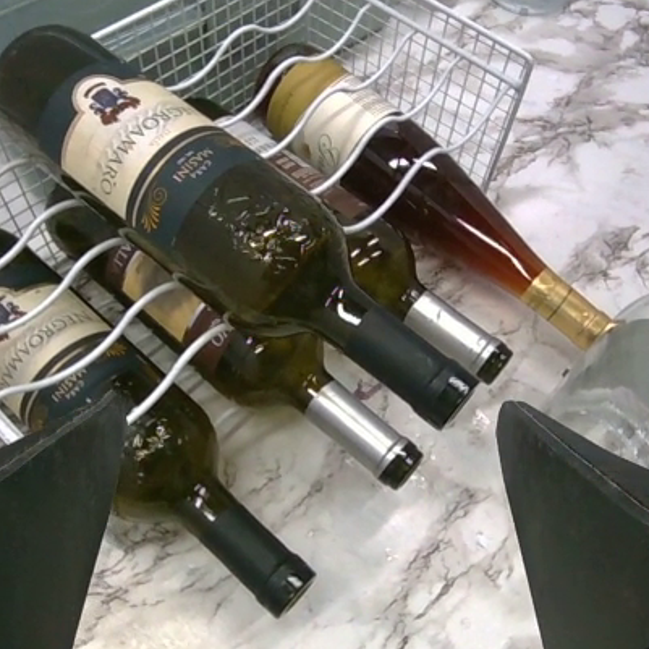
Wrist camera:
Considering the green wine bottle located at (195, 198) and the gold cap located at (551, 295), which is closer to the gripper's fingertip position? The green wine bottle.
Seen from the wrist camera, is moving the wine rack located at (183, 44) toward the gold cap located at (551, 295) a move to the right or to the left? Right.
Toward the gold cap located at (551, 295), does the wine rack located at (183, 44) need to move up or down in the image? Down.
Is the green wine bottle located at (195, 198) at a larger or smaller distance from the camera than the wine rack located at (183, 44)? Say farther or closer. Closer.
